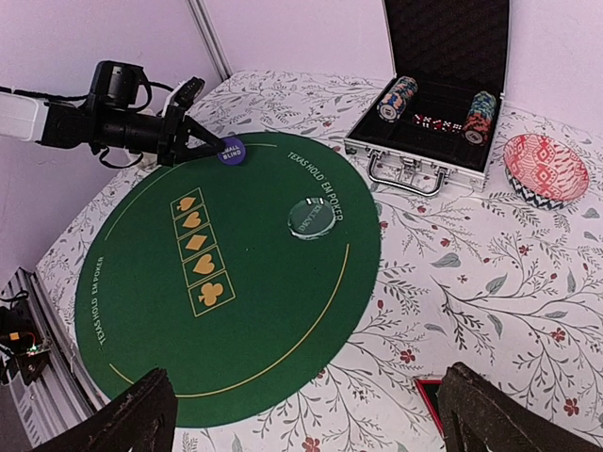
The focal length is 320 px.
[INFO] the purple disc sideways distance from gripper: 11 cm to the left.
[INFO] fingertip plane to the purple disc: 42 cm.
